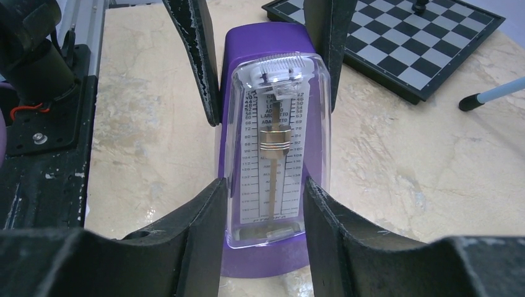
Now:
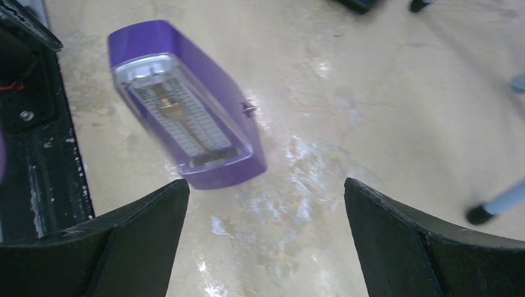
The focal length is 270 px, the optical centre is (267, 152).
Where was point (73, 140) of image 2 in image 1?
[84, 176]
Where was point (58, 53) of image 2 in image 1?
[99, 87]
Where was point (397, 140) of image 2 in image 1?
[474, 233]
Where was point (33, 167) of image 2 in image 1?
[19, 199]
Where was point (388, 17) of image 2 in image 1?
[440, 110]
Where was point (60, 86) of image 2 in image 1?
[90, 117]
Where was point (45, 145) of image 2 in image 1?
[47, 176]
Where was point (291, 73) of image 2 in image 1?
[347, 145]
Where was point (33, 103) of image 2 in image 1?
[52, 128]
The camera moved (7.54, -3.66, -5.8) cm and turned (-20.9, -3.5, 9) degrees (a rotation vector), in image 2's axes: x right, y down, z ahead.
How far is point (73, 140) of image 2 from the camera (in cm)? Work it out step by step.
In image 1: (84, 176)
Lens distortion: small
With the camera's turn undone = (84, 176) rotated by (20.9, 3.5, -9) degrees = (103, 104)
Disparity in y = 104 − 140 = -36 px
Pixels from centre = 104 − 152 = -48 px
Depth = (focal length × move down − pixels from centre × move ahead) ÷ disparity = (270 × (-3.66) − (-48) × (-5.8)) ÷ (-36) = (-988.2 − 278.4) ÷ (-36) = -1266.6 ÷ (-36) = 35.2 cm
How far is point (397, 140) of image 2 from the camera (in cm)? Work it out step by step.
In image 1: (474, 233)
Lens distortion: small
With the camera's turn undone = (474, 233) rotated by (20.9, 3.5, -9) degrees = (500, 99)
Disparity in x = 500 − 397 = 103 px
Pixels from centre = 500 − 267 = 233 px
Depth = (focal length × move right − pixels from centre × move ahead) ÷ disparity = (270 × 7.54 − 233 × (-5.8)) ÷ 103 = (2035.8 − (-1351.4)) ÷ 103 = 3387.2 ÷ 103 = 32.9 cm
